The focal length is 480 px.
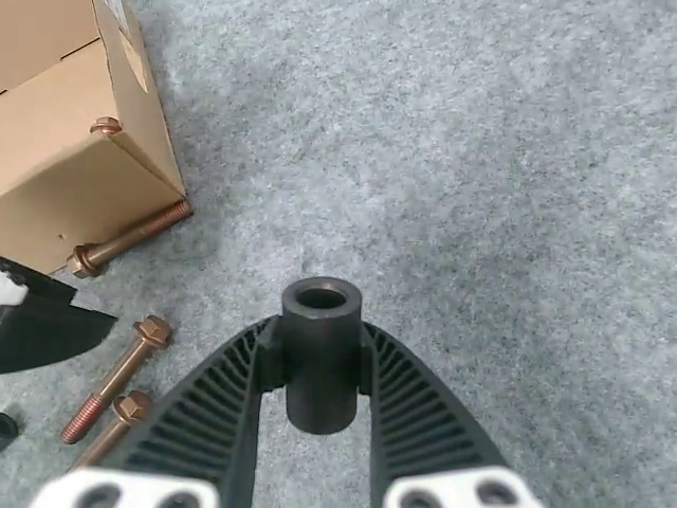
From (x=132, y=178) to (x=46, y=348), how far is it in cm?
10.6

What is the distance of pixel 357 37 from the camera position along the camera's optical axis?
0.30 metres

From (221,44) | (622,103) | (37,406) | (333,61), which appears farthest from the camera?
(221,44)

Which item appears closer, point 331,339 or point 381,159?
point 331,339

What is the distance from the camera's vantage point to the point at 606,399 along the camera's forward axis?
0.19 meters

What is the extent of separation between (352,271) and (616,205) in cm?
12.6

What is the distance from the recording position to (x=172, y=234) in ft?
0.92

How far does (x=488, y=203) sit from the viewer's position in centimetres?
23.6

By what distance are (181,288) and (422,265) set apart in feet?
0.44

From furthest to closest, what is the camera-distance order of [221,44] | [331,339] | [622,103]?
1. [221,44]
2. [622,103]
3. [331,339]

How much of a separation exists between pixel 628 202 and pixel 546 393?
0.10 meters

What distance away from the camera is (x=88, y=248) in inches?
10.95

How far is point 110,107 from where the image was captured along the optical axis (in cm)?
33.6

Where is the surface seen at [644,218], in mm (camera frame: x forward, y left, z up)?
(214, -132, 16)

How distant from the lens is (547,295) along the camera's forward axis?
212 mm

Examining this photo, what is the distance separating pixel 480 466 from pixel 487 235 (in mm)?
163

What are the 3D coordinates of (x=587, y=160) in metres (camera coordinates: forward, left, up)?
(0.231, -0.115, 0.046)

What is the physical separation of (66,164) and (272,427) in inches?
6.22

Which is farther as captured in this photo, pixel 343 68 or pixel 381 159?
pixel 343 68

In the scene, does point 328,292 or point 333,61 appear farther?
point 333,61

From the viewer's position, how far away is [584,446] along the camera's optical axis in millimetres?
187

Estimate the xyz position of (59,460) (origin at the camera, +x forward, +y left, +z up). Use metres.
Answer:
(0.243, 0.147, -0.105)

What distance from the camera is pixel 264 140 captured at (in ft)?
0.95
